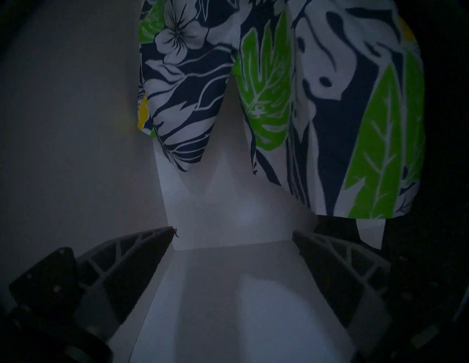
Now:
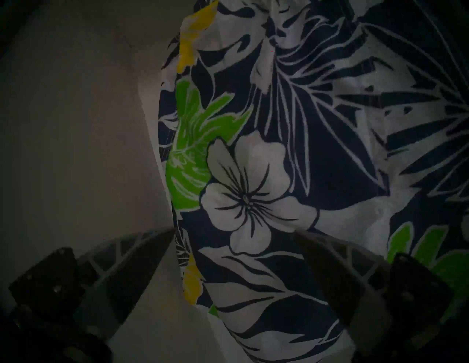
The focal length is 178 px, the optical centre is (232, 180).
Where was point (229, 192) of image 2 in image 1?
[171, 31]
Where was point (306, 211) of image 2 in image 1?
[203, 30]
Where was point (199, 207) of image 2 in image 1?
[153, 41]
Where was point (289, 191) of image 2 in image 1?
[195, 18]
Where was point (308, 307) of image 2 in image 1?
[192, 83]
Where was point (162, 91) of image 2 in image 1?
out of view
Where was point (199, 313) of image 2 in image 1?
[149, 157]
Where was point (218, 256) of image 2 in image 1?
[154, 65]
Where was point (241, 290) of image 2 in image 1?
[162, 84]
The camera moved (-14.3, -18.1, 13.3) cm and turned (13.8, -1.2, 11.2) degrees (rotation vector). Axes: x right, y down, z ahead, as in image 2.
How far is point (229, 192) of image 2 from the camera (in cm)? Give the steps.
In image 1: (171, 31)
Lens distortion: too large to triangulate
Depth by eye ~ 20.0 cm
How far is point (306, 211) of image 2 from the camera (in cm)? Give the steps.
In image 1: (203, 30)
Lens distortion: too large to triangulate
Depth by eye ~ 15.6 cm
